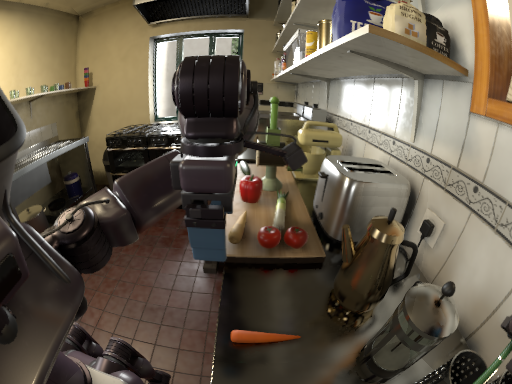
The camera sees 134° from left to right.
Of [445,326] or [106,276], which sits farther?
[106,276]

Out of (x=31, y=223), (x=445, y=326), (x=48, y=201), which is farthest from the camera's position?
(x=48, y=201)

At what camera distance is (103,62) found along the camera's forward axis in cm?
207.5

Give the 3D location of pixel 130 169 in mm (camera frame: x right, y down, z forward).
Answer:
(-1391, -249, 2141)

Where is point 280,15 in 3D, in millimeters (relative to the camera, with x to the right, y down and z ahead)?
(242, -1742, 1656)

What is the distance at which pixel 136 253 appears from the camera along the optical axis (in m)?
1.673

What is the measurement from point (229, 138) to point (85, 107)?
11.284ft

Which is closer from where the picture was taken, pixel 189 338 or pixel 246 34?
pixel 189 338

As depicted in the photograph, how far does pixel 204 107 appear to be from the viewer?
192mm

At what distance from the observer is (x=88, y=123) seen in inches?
95.89

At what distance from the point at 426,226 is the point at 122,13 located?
3.538 metres

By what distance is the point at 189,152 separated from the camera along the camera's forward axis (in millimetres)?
212

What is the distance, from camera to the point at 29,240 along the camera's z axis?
0.596 feet

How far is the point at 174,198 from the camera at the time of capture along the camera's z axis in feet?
1.357

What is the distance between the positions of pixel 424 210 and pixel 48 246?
0.851m

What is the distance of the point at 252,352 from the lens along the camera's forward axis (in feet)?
1.026

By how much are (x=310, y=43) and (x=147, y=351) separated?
5.847 ft

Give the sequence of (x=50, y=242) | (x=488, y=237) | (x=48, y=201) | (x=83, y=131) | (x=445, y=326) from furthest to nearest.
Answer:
(x=83, y=131) → (x=48, y=201) → (x=488, y=237) → (x=50, y=242) → (x=445, y=326)

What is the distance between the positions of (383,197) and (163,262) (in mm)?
1662

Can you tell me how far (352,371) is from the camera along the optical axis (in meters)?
0.265

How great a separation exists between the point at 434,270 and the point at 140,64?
317.0 centimetres

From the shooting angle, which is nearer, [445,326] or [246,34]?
[445,326]

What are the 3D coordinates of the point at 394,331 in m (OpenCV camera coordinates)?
(0.193, 0.194, 0.217)
